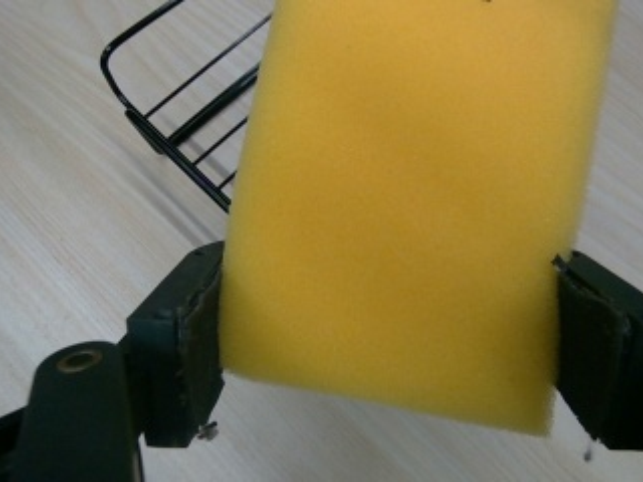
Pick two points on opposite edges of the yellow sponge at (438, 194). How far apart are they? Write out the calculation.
Actual span ≈ 7.0 cm
Edges: (241, 163), (578, 217)
Span in the image = √((578 - 241)² + (217 - 163)²) = 341 px
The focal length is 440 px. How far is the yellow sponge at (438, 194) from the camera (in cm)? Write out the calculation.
Distance = focal length × actual span / span in the image = 440 × 7.0 / 341 = 9.0 cm
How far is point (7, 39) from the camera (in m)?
0.260
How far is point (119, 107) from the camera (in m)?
0.246
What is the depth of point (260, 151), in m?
0.088
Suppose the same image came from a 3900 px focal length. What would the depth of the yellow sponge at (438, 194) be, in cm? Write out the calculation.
Distance = focal length × actual span / span in the image = 3900 × 7.0 / 341 = 80.1 cm
